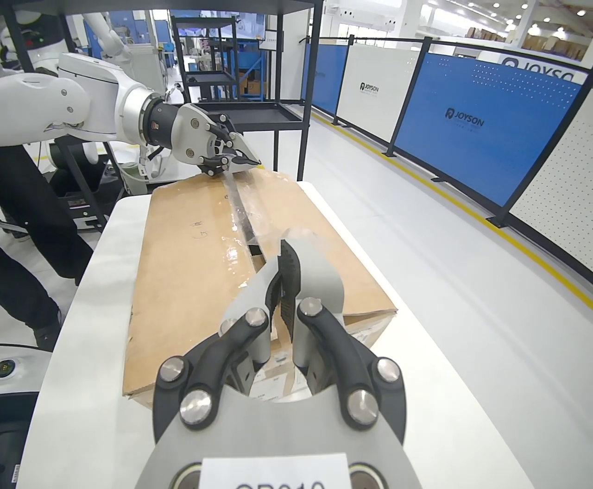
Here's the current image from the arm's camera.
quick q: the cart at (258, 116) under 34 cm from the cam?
no
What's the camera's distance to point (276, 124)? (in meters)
Looking through the camera, point (276, 124) is about 0.768 m away.
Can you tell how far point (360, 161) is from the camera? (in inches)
The distance between the lens and point (360, 161) is 95.2 in.
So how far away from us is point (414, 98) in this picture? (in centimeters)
The distance from the camera to point (414, 98) is 222.4 cm.
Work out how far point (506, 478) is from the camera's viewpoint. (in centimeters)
In camera coordinates, point (506, 478) has a depth of 24.5 cm.
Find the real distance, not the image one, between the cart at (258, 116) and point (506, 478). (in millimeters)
The straight-line distance between the cart at (258, 116) and point (506, 478) is 1073 mm.
